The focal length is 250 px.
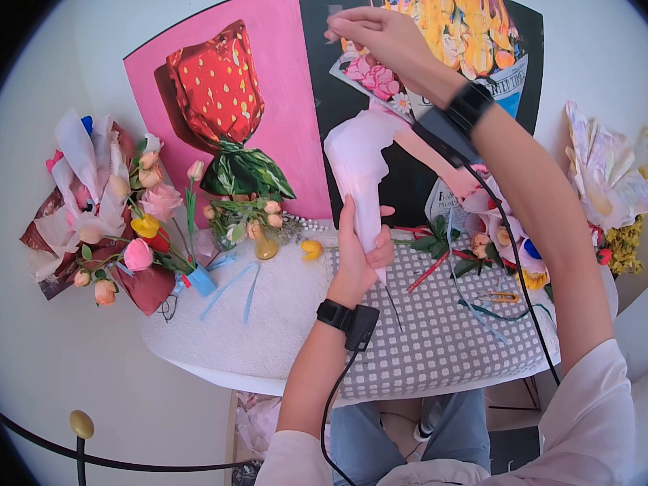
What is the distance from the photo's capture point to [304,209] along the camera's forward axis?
24.21 inches

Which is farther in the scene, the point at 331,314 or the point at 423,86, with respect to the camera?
the point at 331,314

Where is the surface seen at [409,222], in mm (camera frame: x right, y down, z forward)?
(192, -47, 540)

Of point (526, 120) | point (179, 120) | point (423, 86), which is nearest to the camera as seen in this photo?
point (423, 86)

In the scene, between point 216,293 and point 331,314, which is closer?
point 331,314

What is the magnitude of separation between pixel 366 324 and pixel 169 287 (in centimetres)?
50.2

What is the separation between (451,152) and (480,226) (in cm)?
39.4

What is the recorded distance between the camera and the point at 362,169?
1.175ft

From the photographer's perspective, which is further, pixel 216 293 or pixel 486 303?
pixel 216 293

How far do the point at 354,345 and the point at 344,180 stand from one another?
243 millimetres

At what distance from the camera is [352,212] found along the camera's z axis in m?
0.372

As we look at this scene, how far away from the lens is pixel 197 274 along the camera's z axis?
48.0 cm

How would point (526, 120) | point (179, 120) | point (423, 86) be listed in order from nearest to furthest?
point (423, 86) < point (526, 120) < point (179, 120)

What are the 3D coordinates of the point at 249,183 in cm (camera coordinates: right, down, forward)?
(-17.9, -14.2, 56.6)

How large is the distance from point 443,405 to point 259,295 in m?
0.613

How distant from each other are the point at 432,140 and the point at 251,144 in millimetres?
397

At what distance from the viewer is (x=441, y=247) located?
0.500 metres

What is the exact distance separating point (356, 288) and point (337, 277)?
1.33 inches

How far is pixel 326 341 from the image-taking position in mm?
348

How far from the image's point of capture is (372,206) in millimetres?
377

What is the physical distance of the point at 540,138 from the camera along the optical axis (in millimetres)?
345

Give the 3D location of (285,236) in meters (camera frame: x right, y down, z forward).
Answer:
(-0.086, -0.015, 0.558)

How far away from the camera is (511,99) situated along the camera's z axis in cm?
31.4
